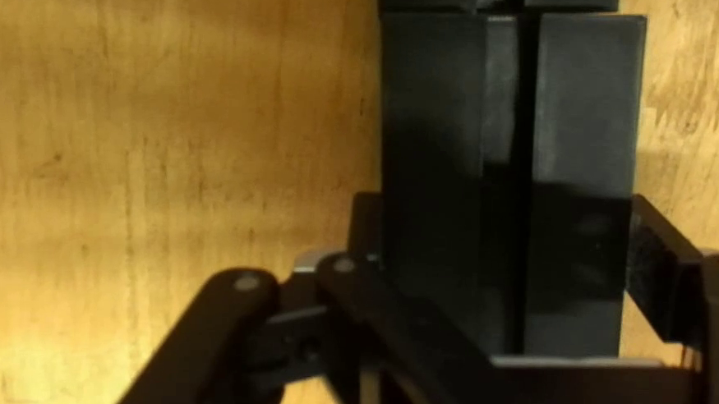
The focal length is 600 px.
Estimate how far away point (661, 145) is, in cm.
18.8
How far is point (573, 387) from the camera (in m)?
0.091
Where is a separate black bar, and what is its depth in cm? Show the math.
Pixel: (588, 79)
Edges: (532, 181), (632, 189)
Size in the image = √((632 - 532)² + (189 - 181)²) = 100 px
Actual size ≈ 2.4 cm
Depth = focal length · actual size / size in the image = 600 · 2.4 / 100 = 14.4 cm
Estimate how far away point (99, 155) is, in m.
0.175
